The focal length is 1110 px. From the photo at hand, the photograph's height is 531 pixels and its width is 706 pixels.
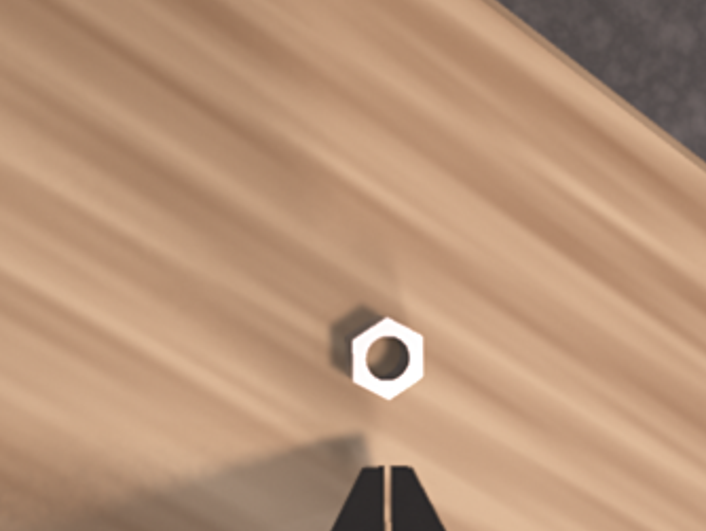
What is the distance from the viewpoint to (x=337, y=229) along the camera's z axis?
0.153 metres

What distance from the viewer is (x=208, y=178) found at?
14.8 cm

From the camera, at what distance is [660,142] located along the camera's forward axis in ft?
0.537

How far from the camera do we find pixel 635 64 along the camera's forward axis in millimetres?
1050

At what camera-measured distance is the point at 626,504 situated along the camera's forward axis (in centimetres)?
16.6

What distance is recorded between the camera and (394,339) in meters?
0.156

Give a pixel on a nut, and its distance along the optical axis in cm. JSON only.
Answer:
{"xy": [404, 367], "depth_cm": 15.3}

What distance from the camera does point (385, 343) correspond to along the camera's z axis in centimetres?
15.5

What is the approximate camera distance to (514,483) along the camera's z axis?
6.35 inches
